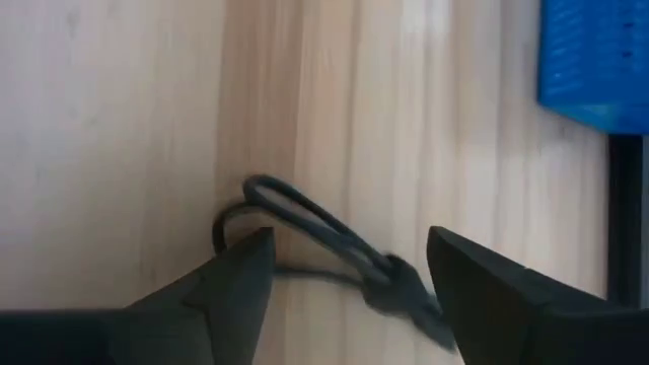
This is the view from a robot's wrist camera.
left or right to line up w/ the blue basket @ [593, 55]?
Answer: Right.
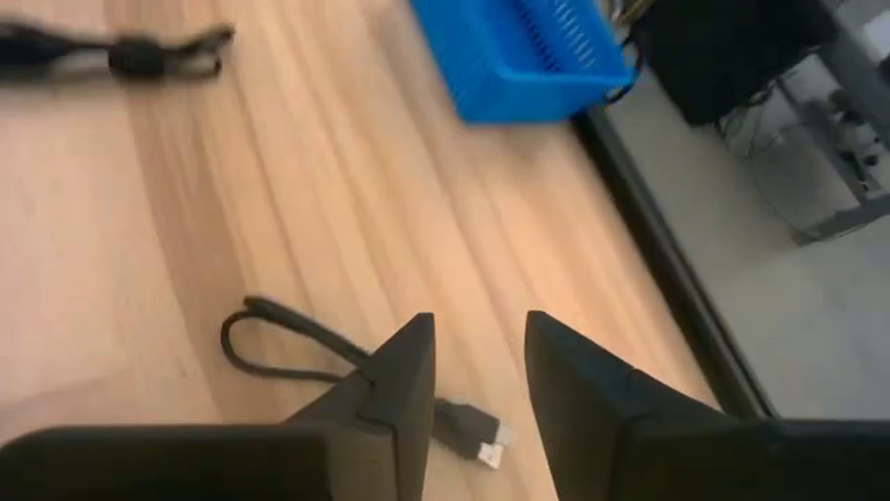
left or right to line up w/ the blue basket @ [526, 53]?
Answer: Right.
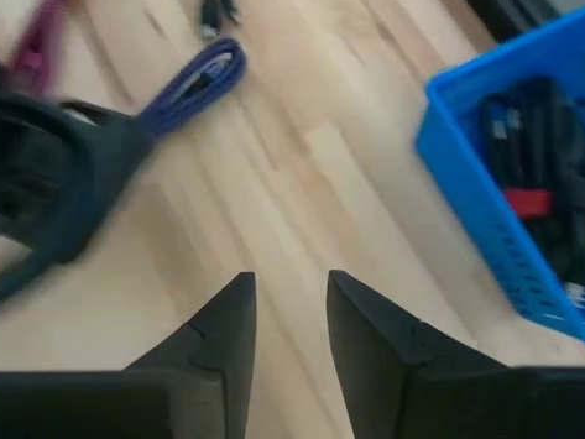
left or right to line up w/ the blue basket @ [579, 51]?
Answer: Right.
